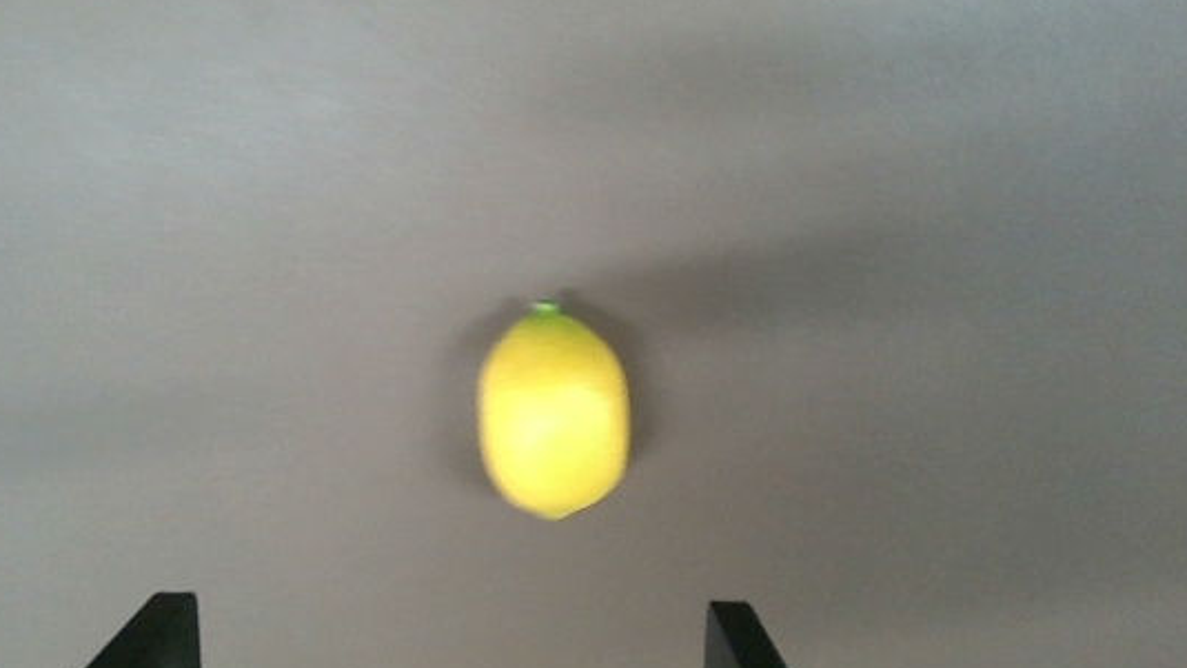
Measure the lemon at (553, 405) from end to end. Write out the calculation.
Actual size ≈ 9.3 cm
Endpoints: (553, 302), (553, 518)
Size in pixels = 518 - 302 = 216 px
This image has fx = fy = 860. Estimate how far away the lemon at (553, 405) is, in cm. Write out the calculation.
Depth = focal length × actual size / size in pixels = 860 × 9.3 / 216 = 37.0 cm
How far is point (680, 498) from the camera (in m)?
0.414
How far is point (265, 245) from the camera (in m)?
0.388
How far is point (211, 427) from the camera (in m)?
0.411
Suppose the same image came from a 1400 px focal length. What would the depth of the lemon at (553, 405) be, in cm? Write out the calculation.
Depth = focal length × actual size / size in pixels = 1400 × 9.3 / 216 = 60.3 cm
